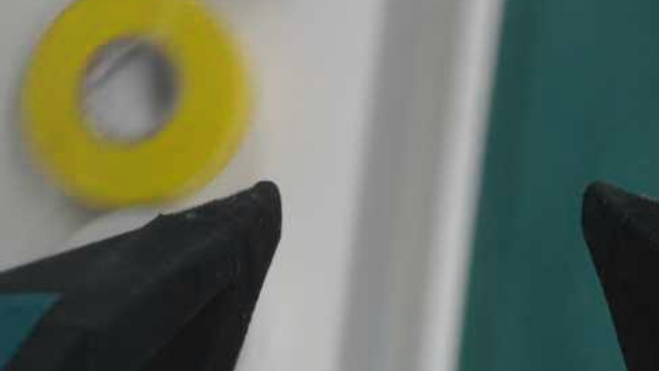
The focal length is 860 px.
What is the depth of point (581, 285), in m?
0.301
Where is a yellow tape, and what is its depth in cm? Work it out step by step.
Position in the image: (106, 173)
Opposite edges: (55, 177), (214, 18)
Span in pixels = √((214 − 55)² + (177 − 18)²) = 225 px
Real span ≈ 7.8 cm
Distance = focal length × real span / span in pixels = 860 × 7.8 / 225 = 29.8 cm
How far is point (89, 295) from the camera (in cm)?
10.0
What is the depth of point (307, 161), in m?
0.313
